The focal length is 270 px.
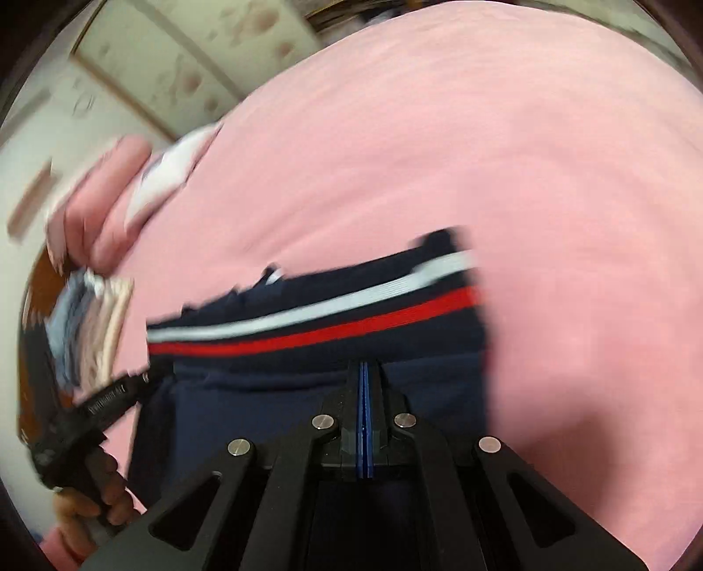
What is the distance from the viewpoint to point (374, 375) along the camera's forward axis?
10.2cm

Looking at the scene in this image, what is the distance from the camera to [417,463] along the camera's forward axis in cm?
6.1

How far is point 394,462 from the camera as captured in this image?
0.06 metres

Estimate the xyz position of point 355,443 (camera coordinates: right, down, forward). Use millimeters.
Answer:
(0, 41, 69)

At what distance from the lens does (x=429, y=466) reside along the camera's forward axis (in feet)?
0.19

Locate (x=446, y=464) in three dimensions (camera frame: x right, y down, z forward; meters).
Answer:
(0.023, 0.042, 0.057)

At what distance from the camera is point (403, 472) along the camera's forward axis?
0.06 m

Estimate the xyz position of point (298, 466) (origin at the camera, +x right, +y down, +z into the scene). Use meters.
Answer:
(-0.015, 0.042, 0.058)

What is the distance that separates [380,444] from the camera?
0.227ft

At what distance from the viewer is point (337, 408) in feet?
0.28

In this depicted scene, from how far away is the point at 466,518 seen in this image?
4.0 centimetres

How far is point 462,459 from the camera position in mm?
62
